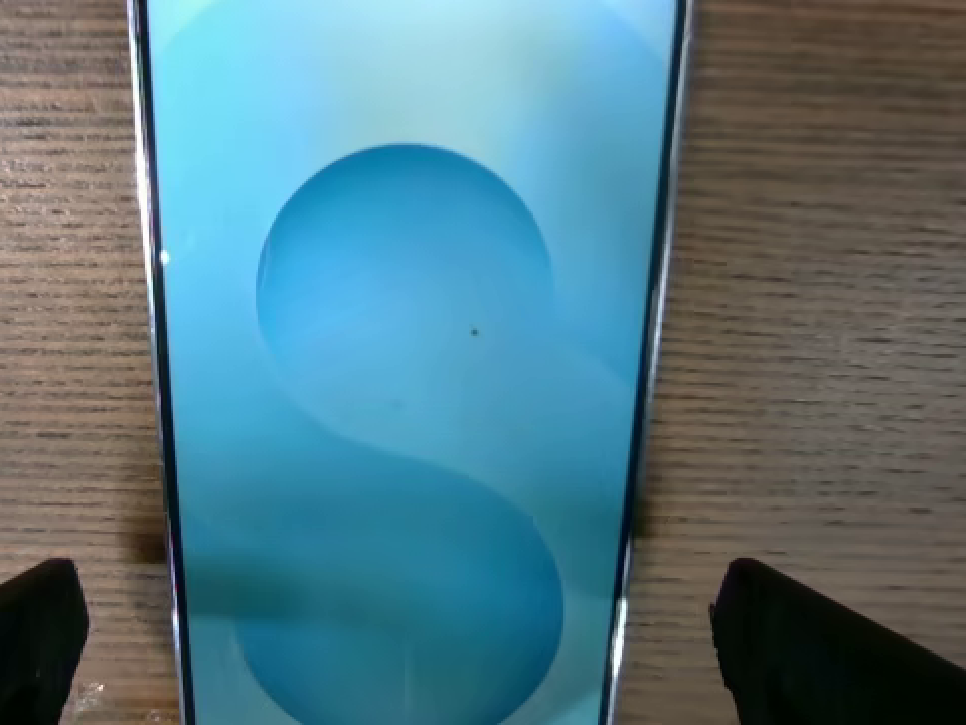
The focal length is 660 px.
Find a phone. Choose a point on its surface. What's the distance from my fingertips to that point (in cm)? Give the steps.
Where the fingertips would meet: pixel (399, 596), depth ≈ 9.5 cm
Phone: pixel (407, 154), depth ≈ 8.8 cm
Ahead = object depth - fingertip depth = 8.8 - 9.5 = -0.7 cm
Right of the fingertips ≈ 0.1 cm
Down from the fingertips ≈ -6.2 cm
Straight-line distance = √(ahead² + right² + down²) = √((-0.7)² + 0.1² + (-6.2)²) = 6.2 cm
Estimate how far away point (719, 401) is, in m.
0.104
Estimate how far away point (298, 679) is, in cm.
10.5
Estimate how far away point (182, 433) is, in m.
0.097
